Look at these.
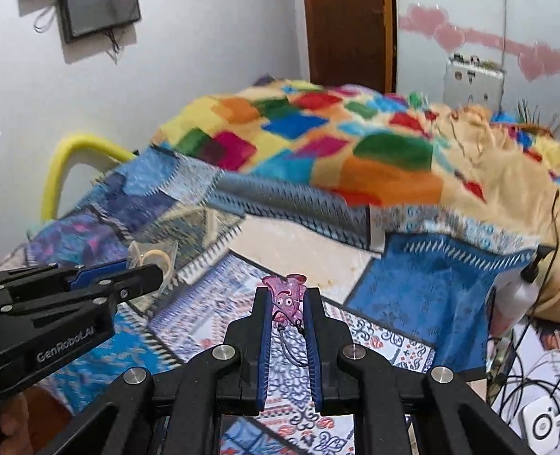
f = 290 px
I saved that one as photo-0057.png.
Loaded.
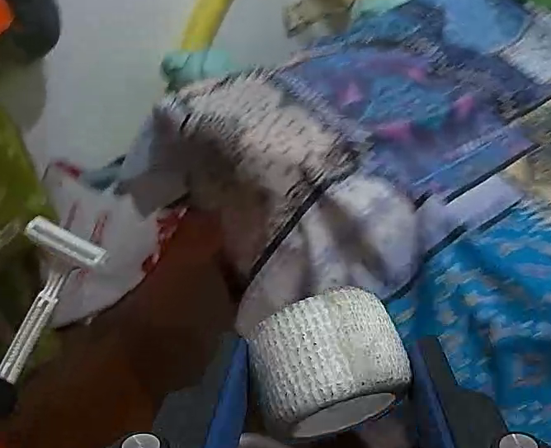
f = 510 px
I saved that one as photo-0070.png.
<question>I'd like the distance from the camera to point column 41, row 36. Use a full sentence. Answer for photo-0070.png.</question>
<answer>Along the camera's viewing axis, point column 41, row 36 is 86.4 centimeters out.</answer>
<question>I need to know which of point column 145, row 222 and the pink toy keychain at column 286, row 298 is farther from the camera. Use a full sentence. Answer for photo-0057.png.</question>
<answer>Of the two, point column 145, row 222 and the pink toy keychain at column 286, row 298, the farther is point column 145, row 222.</answer>
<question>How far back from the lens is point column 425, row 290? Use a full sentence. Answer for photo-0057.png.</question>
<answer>The distance from the camera to point column 425, row 290 is 33.6 centimeters.</answer>
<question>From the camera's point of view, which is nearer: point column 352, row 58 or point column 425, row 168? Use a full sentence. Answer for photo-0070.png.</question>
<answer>Comparing how far point column 352, row 58 and point column 425, row 168 are from the camera, the nearer is point column 425, row 168.</answer>
